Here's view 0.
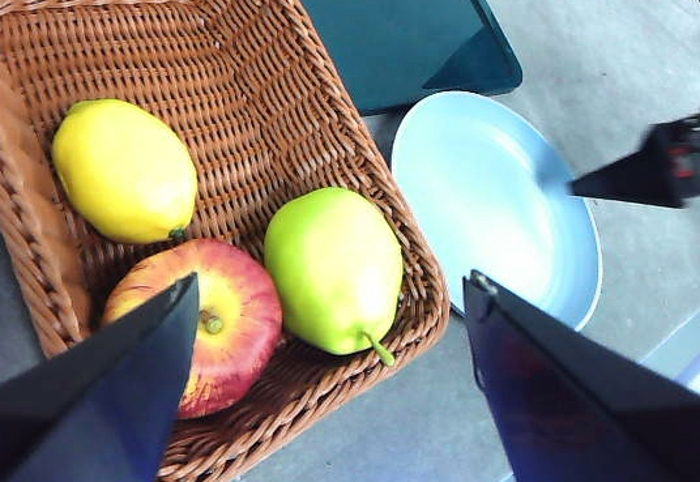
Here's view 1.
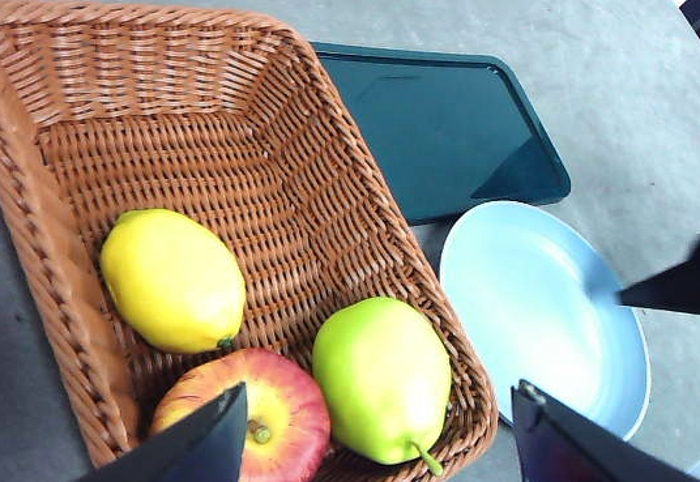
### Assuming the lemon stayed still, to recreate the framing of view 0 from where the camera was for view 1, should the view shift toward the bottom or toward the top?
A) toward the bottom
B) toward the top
A) toward the bottom

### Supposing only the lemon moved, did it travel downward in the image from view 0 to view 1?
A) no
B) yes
B) yes

